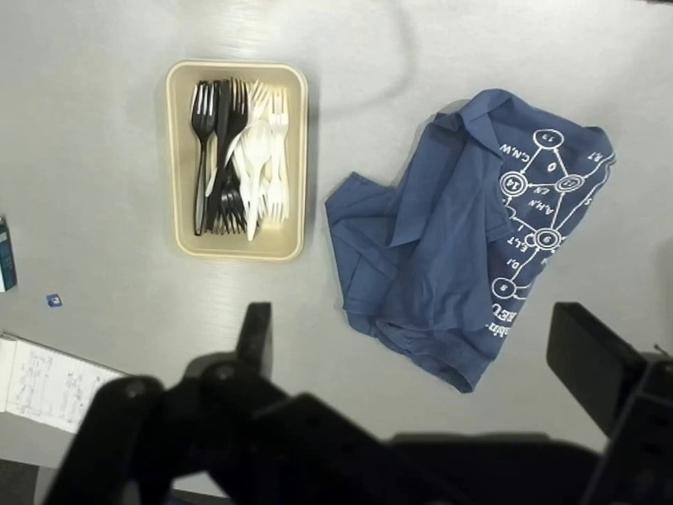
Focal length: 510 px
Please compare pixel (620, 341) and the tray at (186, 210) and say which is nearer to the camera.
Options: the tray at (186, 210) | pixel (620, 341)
pixel (620, 341)
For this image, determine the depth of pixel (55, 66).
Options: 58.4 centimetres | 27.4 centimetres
58.4 centimetres
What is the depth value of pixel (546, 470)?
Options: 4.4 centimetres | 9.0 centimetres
9.0 centimetres
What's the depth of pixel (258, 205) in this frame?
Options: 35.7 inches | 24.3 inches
24.3 inches
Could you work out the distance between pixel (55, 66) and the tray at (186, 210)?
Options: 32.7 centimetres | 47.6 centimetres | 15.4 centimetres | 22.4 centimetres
22.4 centimetres
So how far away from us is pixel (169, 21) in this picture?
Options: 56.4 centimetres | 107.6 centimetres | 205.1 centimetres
56.4 centimetres
